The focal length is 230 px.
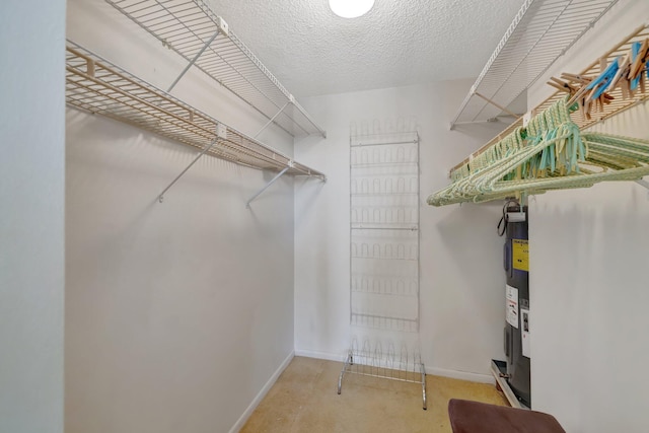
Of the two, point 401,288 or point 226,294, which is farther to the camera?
point 401,288

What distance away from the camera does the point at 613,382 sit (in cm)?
87

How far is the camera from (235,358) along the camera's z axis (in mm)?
1622

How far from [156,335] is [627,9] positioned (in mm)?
2320

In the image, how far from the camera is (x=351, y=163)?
93.0 inches

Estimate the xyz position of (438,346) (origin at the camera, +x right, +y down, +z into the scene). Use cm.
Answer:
(107, 121, 218)

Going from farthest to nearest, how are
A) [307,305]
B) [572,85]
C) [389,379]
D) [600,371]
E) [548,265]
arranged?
[307,305] → [389,379] → [548,265] → [600,371] → [572,85]

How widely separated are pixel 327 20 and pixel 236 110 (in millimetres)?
803

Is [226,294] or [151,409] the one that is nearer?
[151,409]

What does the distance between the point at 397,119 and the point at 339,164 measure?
0.70 m

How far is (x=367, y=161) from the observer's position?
2320 millimetres

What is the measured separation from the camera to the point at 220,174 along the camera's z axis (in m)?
1.50

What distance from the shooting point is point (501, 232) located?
6.64 feet

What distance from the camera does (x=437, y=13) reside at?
4.42 ft

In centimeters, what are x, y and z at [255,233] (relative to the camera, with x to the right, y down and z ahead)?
(-55, 14, 186)

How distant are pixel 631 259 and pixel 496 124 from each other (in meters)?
1.64

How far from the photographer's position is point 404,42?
1.59 m

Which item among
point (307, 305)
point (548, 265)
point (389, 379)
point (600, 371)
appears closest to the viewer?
point (600, 371)

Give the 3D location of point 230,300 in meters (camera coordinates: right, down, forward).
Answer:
(-0.64, 0.57, 1.58)

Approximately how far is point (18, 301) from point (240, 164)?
4.79 ft

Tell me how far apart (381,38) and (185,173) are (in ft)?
4.92

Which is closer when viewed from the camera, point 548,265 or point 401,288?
point 548,265

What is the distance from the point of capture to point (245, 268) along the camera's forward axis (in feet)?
5.72
